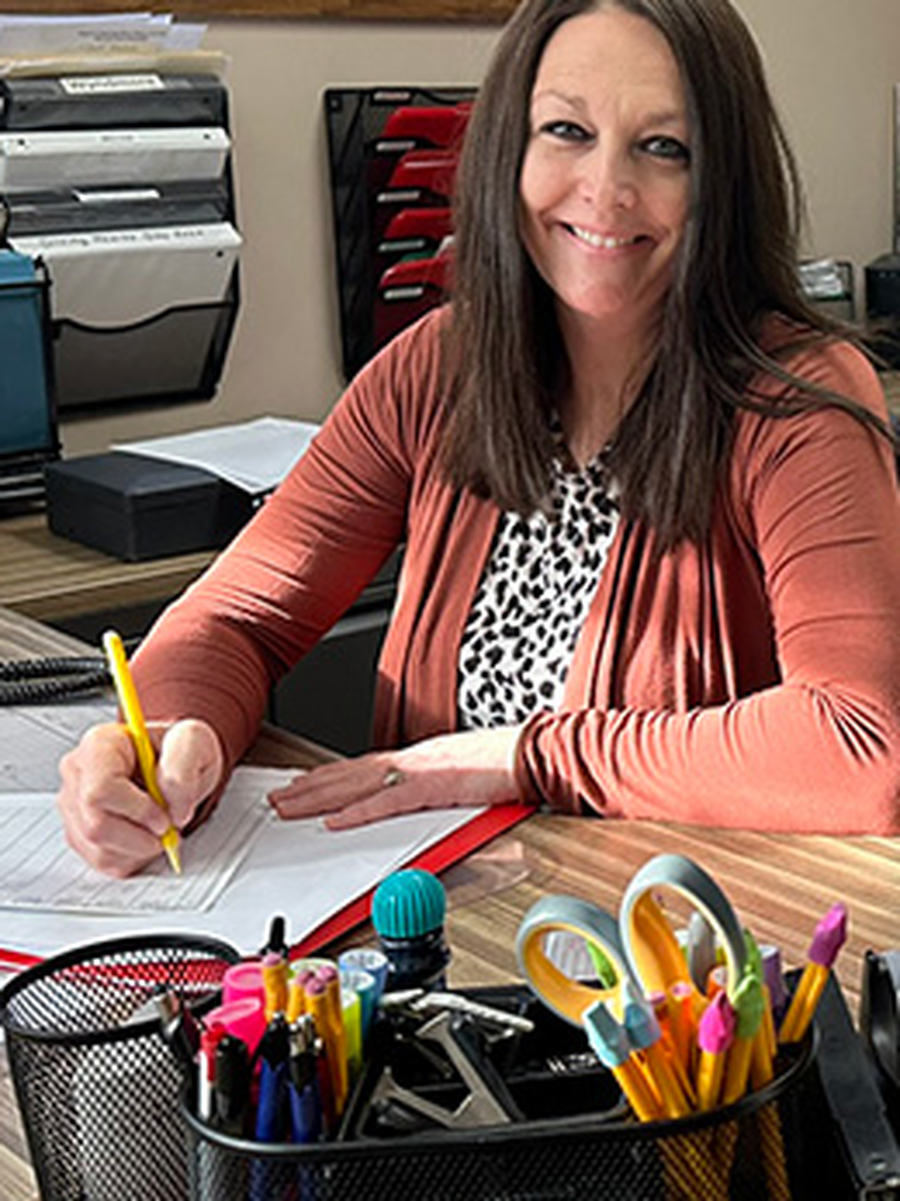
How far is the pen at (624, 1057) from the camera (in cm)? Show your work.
Opposite edges: (591, 1005), (652, 1122)
Actual span across the line of sight ~ 4.1 cm
Apparent span = sqrt((652 - 591)**2 + (1122 - 1005)**2) = 132 px
Focal length ~ 1900 px
Distance from the camera = focal length * actual span / apparent span = 1900 * 4.1 / 132 = 59.0 cm
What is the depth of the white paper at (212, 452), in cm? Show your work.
Opposite edges: (137, 455), (313, 423)
Actual span across the line of sight ~ 22.4 cm
Apparent span = sqrt((313 - 137)**2 + (455 - 423)**2) = 179 px
Distance from the camera = focal length * actual span / apparent span = 1900 * 22.4 / 179 = 237.8 cm
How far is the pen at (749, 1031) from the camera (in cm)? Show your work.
Opposite edges: (752, 973), (748, 1093)
Actual span across the line of sight ~ 3.8 cm
Apparent span = sqrt((752 - 748)**2 + (1093 - 973)**2) = 120 px
Distance from the camera = focal length * actual span / apparent span = 1900 * 3.8 / 120 = 60.2 cm
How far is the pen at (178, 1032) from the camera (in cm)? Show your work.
Opposite edges: (167, 988), (191, 1067)
Actual span across the line of sight ~ 2.8 cm
Apparent span = sqrt((191 - 167)**2 + (1067 - 988)**2) = 83 px
Distance from the camera = focal length * actual span / apparent span = 1900 * 2.8 / 83 = 64.1 cm
